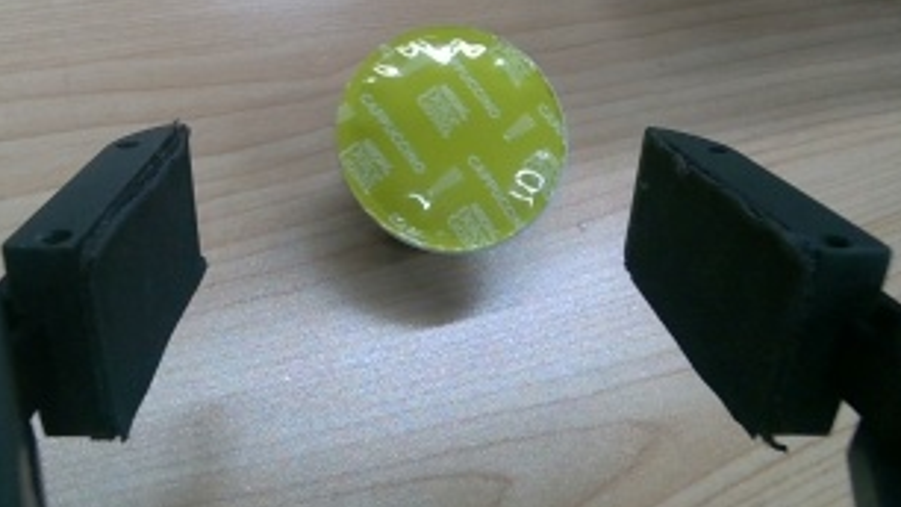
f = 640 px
Can you estimate how wide the yellow-green coffee capsule actually is (inches)? Don't use digits. Two inches
